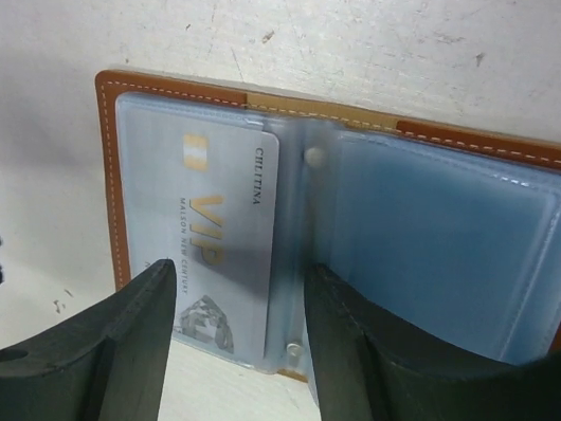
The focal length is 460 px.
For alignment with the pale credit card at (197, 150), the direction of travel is left.
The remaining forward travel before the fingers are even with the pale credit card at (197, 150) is 2.5 centimetres.
